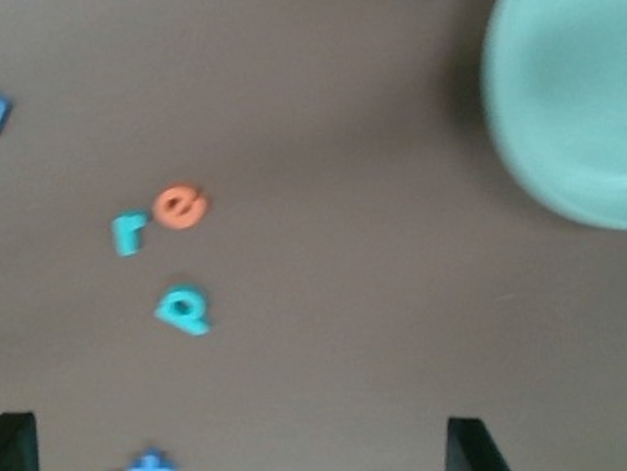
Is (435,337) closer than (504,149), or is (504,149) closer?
(504,149)

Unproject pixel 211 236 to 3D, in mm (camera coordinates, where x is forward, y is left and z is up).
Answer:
(414, 60, 0)

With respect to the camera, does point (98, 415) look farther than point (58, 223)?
Yes

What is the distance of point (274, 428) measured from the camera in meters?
0.481

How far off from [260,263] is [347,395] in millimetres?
115

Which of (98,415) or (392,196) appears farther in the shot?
(98,415)

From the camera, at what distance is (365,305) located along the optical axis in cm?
44.2

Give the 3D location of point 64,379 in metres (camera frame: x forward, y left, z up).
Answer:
(0.453, 0.160, -0.092)

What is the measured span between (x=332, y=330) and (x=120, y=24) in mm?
224

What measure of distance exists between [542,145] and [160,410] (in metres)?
0.292

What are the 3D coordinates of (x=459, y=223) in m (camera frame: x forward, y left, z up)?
(0.420, -0.086, 0.008)

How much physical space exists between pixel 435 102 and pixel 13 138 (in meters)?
0.234

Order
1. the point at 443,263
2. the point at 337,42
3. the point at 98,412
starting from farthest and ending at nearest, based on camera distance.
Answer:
the point at 98,412, the point at 443,263, the point at 337,42

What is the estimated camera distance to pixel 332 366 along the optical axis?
462 millimetres

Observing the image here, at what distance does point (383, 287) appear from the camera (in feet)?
1.433

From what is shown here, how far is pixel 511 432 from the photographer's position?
0.495m

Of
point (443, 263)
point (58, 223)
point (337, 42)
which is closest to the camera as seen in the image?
point (337, 42)

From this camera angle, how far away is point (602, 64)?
0.377m

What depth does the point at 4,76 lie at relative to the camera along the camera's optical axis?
0.363 metres

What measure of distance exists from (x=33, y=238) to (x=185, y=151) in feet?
0.348

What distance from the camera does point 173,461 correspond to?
48.8 centimetres

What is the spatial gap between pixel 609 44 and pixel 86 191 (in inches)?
11.79

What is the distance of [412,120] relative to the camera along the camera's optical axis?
0.388 m
